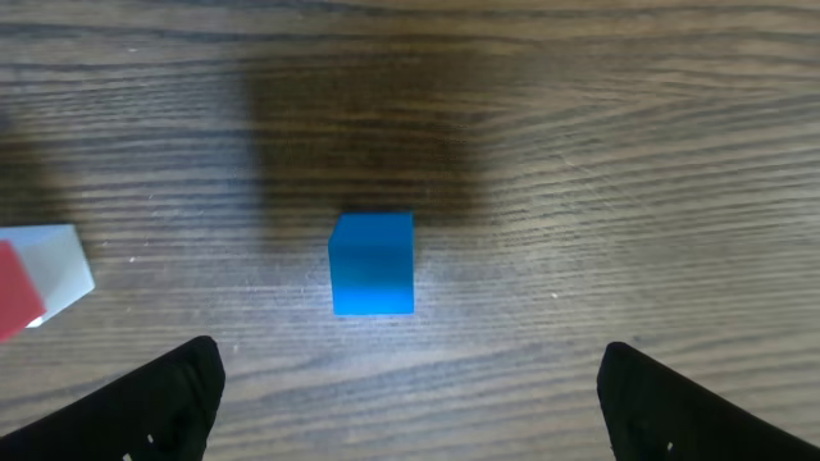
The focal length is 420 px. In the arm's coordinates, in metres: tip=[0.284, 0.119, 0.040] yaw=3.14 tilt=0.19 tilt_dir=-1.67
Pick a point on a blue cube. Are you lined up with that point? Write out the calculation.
Blue cube: pixel (373, 261)
Spot straight below the gripper: (408, 301)
Offset right in the picture ≈ -0.011 m
Offset up in the picture ≈ 0.013 m
Picture right, in the arm's axes = (cos(yaw), sin(yaw)) = (cos(3.14), sin(3.14)) = (-1.000, 0.002)
Picture up, in the arm's axes = (-sin(yaw), cos(yaw)) = (-0.002, -1.000)
Move = offset right * picture right + offset up * picture up = -0.011 * (-1.000, 0.002) + 0.013 * (-0.002, -1.000) = (0.011, -0.013) m
Target = tip + move = (0.284, 0.119) + (0.011, -0.013) = (0.295, 0.106) m
Length of the move = sqrt(0.011^2 + (-0.013)^2) = 0.017 m
Lined up (within 0.02 m)? 0.017 < 0.02, so yes
